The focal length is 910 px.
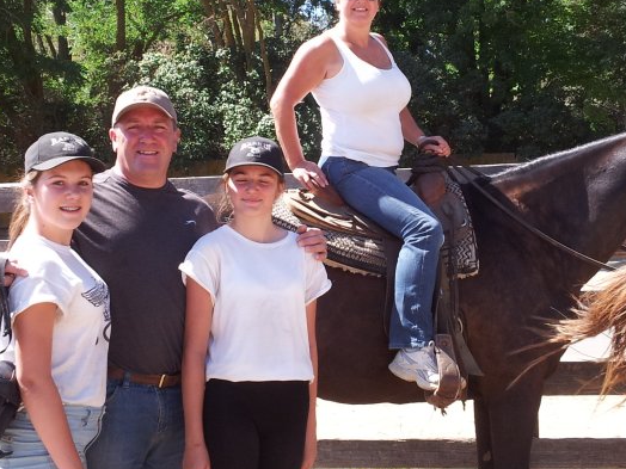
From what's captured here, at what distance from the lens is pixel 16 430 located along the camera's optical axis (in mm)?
2611

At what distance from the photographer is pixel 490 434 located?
4206mm

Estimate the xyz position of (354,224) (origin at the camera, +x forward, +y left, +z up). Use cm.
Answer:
(399, -18, 4)

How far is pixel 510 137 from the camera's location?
65.3 feet

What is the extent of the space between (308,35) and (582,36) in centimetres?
640

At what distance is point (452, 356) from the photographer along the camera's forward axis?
3.80m

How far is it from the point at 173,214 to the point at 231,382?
1.96 feet

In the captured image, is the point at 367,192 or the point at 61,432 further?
the point at 367,192

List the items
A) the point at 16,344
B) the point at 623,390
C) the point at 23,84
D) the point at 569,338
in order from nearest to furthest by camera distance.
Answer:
the point at 16,344 → the point at 569,338 → the point at 623,390 → the point at 23,84

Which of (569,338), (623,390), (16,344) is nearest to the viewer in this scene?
(16,344)

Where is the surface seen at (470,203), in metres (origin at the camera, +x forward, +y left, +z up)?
(4.28, -0.74, 0.15)

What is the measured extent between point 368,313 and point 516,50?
1752 cm

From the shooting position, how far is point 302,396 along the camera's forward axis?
2996 millimetres

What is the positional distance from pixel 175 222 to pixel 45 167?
0.52 meters

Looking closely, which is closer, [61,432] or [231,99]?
[61,432]

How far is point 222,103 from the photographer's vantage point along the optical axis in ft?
66.0

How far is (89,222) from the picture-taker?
9.82 feet

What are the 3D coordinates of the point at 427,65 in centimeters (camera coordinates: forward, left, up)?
(1951, -248, 369)

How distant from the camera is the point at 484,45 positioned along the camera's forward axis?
20.8 m

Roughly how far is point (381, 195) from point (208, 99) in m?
16.9

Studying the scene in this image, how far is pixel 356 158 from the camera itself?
13.0 feet

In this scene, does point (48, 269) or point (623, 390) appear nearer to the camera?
point (48, 269)

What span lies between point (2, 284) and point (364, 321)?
1870 millimetres
